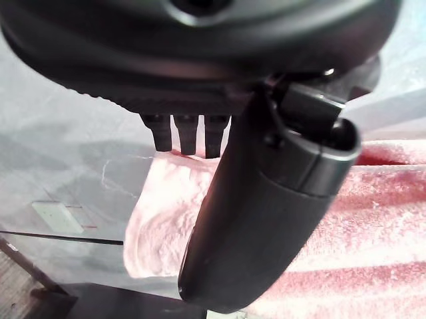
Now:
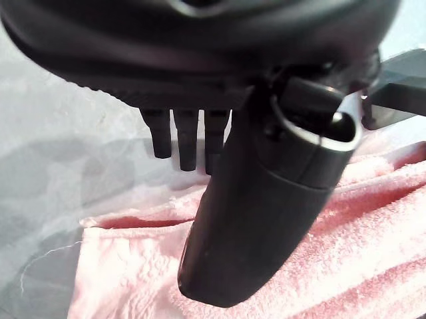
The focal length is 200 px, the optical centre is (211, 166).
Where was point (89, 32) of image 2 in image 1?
on the gripper
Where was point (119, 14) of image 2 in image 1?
on the gripper
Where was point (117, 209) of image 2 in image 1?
moved
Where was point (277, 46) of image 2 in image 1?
on the gripper
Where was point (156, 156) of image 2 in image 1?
moved
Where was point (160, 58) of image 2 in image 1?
on the gripper
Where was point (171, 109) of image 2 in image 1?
on the gripper
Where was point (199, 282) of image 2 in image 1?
on the gripper
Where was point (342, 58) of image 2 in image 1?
on the gripper
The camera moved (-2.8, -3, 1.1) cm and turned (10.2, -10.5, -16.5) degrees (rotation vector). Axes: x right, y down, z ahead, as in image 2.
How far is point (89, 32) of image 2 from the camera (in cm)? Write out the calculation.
Same point in image 1: it moves with the camera, so can't triangulate
Depth by eye ~ 4.1 cm
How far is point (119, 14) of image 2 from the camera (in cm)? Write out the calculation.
Same point in image 1: it moves with the camera, so can't triangulate
Depth by eye ~ 3.9 cm
